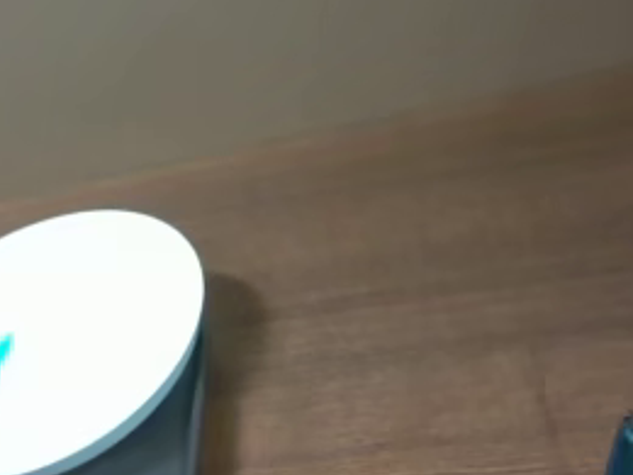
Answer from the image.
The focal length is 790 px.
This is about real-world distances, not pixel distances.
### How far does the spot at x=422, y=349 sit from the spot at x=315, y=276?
9.0 cm.

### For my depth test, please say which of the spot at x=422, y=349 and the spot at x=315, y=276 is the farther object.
The spot at x=315, y=276.

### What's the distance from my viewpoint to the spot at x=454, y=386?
36.3 cm.

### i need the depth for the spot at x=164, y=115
60.6 cm.

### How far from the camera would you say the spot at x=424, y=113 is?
60.7 cm.

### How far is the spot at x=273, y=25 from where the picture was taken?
57.2 cm.

